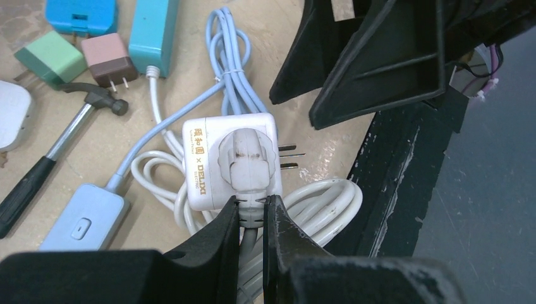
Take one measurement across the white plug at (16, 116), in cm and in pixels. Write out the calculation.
Actual size ≈ 5.8 cm
Opposite edges: (16, 85), (16, 146)
Size in the image = 146 − 85 = 61 px
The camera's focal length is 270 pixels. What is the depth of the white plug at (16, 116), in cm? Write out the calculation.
Depth = focal length × actual size ÷ size in the image = 270 × 5.8 ÷ 61 = 25.7 cm
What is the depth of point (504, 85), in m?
0.435
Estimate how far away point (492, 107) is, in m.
0.418
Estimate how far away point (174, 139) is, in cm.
27.9
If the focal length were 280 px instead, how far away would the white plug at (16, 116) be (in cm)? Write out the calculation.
Depth = focal length × actual size ÷ size in the image = 280 × 5.8 ÷ 61 = 26.6 cm
